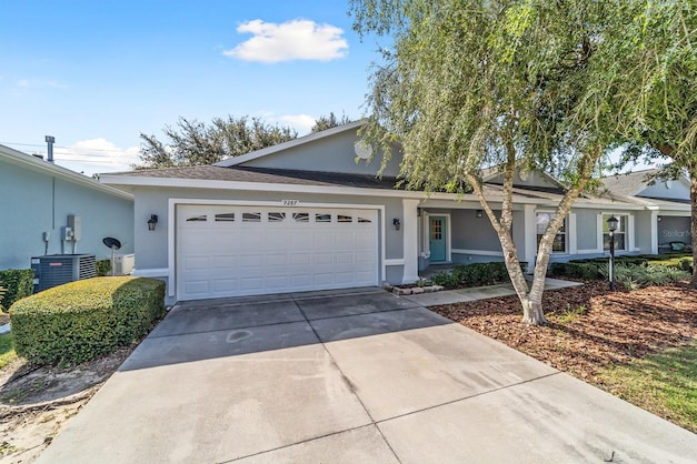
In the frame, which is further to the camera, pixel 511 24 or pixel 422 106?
pixel 422 106

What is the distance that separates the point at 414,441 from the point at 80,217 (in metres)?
12.5

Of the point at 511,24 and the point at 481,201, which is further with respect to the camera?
the point at 481,201

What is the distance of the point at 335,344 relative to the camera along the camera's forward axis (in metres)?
4.69

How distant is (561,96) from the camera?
460cm

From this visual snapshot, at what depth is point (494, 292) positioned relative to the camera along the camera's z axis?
8.27 m

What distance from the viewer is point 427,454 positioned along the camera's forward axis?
7.95ft

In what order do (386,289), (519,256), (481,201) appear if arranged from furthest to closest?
(519,256) > (386,289) > (481,201)

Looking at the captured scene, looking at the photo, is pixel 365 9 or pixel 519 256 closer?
pixel 365 9

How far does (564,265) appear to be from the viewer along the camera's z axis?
1083cm

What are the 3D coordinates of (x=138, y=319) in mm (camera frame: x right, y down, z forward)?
(-3345, 1387, 4798)

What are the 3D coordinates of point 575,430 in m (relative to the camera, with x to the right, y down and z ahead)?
(2.04, 1.78, 2.73)

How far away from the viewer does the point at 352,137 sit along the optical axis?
10.2 meters

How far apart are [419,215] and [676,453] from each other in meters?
10.1

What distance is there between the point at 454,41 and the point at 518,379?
4.95m

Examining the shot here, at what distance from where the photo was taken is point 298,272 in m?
8.18

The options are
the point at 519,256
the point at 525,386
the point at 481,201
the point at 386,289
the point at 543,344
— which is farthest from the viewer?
the point at 519,256

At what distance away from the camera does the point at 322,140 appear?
32.3ft

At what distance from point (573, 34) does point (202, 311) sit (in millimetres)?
7921

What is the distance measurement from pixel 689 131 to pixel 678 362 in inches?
126

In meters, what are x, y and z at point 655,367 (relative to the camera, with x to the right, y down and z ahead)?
(4.04, 1.79, 4.00)

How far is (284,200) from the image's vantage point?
7.74m

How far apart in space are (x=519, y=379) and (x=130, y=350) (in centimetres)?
542
